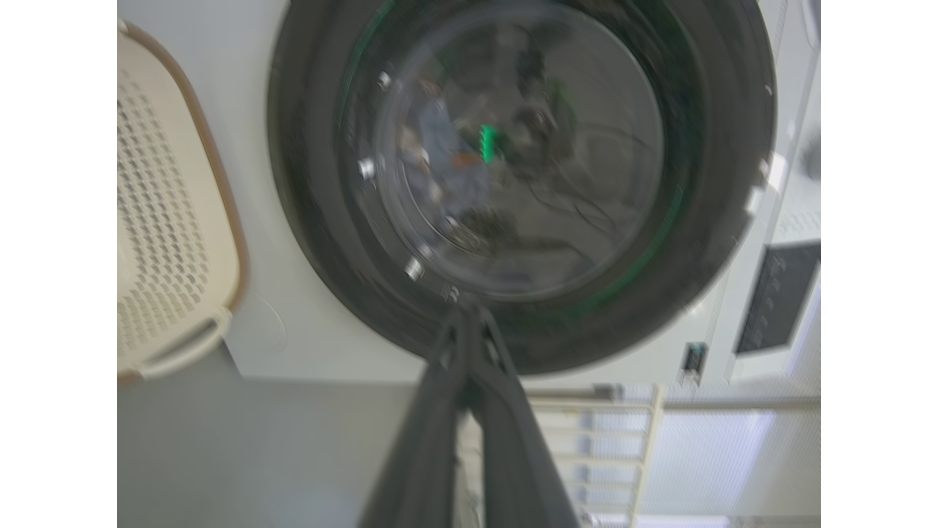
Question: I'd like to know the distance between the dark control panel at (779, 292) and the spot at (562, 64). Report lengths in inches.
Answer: As the crow flies, the dark control panel at (779, 292) to the spot at (562, 64) is 14 in.

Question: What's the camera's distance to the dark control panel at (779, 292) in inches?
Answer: From the lens, the dark control panel at (779, 292) is about 15 in away.

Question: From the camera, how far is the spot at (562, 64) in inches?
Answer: Seen from the camera, the spot at (562, 64) lies at a depth of 12 in.

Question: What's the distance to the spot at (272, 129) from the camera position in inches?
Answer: Relative to the camera, the spot at (272, 129) sits at a depth of 13 in.

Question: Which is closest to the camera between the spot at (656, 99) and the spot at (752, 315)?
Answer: From the camera's viewpoint, the closer of the spot at (656, 99) and the spot at (752, 315) is the spot at (656, 99).

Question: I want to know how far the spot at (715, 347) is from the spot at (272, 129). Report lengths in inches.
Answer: Measured in 3D, the distance from the spot at (715, 347) to the spot at (272, 129) is 21 in.

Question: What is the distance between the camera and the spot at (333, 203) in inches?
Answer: Along the camera's viewing axis, the spot at (333, 203) is 14 in out.

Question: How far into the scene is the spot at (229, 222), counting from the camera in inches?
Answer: Looking through the camera, the spot at (229, 222) is about 16 in away.

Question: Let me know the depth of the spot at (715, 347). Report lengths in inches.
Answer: Relative to the camera, the spot at (715, 347) sits at a depth of 17 in.

